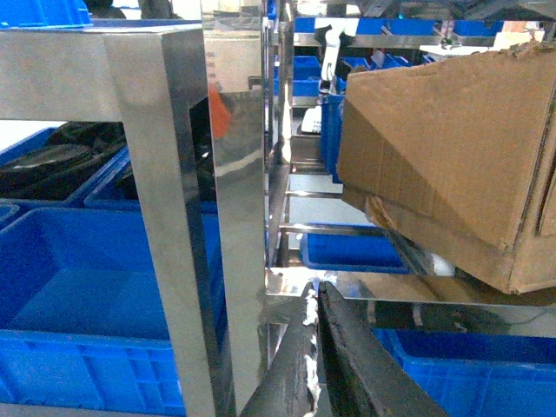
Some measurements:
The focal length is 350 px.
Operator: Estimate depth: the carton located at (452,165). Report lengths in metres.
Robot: about 0.329 metres
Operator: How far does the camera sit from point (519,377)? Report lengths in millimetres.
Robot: about 558 millimetres
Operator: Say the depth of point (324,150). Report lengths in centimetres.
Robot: about 84.9 centimetres
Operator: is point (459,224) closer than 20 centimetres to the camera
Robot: no
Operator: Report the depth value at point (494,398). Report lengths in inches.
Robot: about 22.6 inches
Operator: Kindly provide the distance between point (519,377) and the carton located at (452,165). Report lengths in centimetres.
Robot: about 44.0 centimetres
